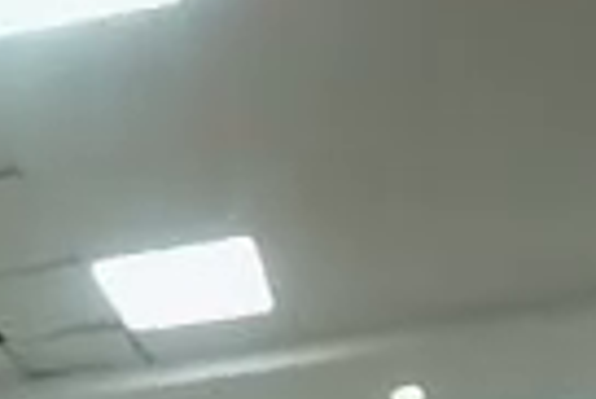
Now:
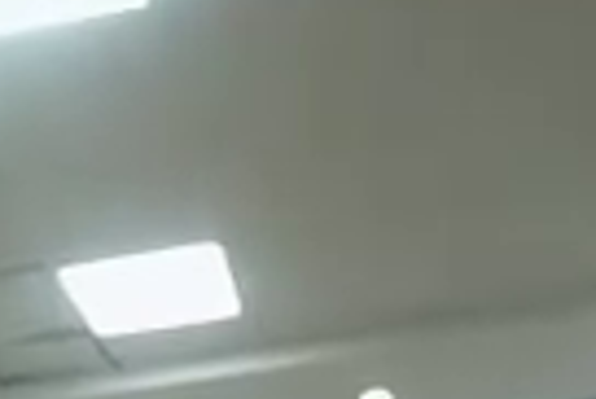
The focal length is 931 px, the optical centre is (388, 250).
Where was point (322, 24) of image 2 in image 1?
[355, 20]
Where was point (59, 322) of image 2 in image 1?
[91, 316]
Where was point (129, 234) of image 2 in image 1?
[161, 229]
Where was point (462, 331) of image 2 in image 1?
[494, 328]
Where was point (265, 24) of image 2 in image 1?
[298, 19]
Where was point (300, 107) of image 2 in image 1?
[333, 103]
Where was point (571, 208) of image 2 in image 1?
out of view
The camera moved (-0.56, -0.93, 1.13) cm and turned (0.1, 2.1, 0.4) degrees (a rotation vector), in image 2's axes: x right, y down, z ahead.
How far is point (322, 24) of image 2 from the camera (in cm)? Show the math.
Match in image 1: (355, 20)
Lens distortion: small
Corrected for the turn = (355, 20) rotated by (-0.1, -2.1, -0.4) degrees = (319, 22)
Parallax in x = 319 − 322 = -3 px, too small to triangulate
Depth ≈ 231.8 cm
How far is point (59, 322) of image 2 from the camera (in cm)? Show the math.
Match in image 1: (91, 316)
Lens distortion: too large to triangulate
Depth ≈ 348.3 cm
